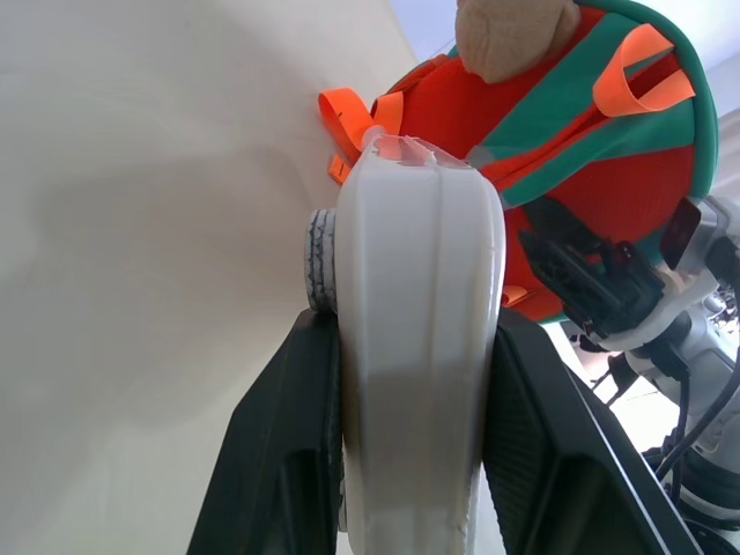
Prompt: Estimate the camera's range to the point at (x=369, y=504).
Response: The point at (x=369, y=504) sits 81 mm from the camera.

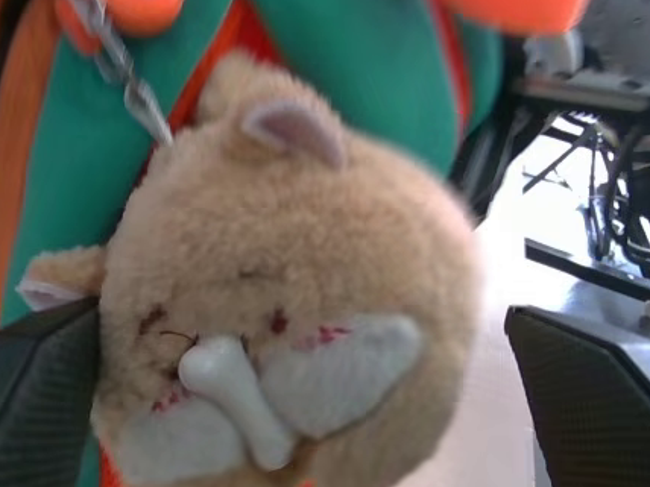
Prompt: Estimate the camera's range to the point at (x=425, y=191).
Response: The point at (x=425, y=191) sits 93 mm from the camera.

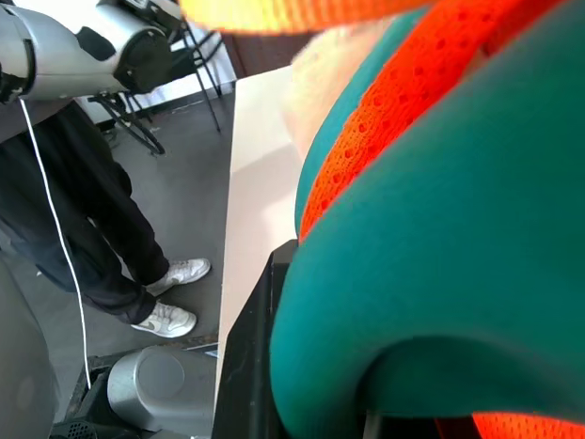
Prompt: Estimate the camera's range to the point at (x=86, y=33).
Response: The point at (x=86, y=33) sits 305 mm from the camera.

